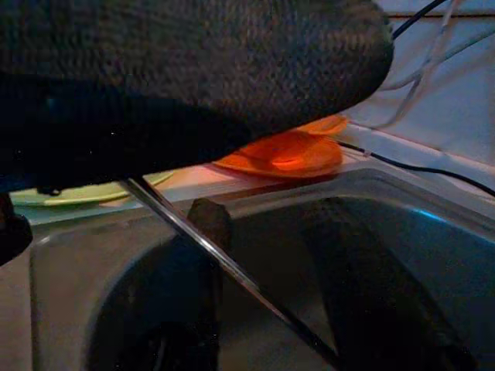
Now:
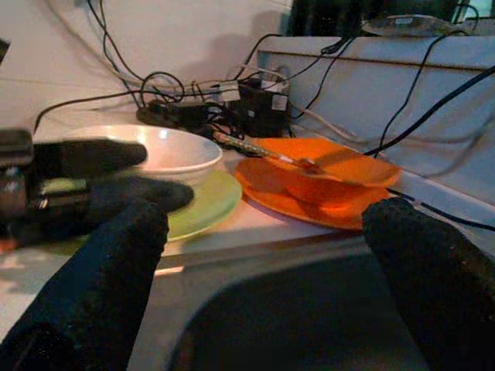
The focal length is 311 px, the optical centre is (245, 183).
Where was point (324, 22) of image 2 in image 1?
out of view
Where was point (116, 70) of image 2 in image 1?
hidden
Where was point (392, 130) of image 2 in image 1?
hidden
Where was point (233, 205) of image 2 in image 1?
hidden
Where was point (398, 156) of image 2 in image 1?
[349, 111]
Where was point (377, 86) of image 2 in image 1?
hidden
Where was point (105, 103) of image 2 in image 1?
hidden
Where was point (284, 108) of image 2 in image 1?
hidden
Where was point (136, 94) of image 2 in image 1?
hidden
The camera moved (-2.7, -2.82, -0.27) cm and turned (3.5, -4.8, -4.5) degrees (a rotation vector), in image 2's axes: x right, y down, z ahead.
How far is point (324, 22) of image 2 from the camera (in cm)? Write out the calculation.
Same point in image 1: out of view, so can't triangulate
Depth ≈ 70.9 cm
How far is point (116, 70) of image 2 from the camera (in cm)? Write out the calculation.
Same point in image 1: hidden, so can't triangulate
Depth ≈ 73.6 cm
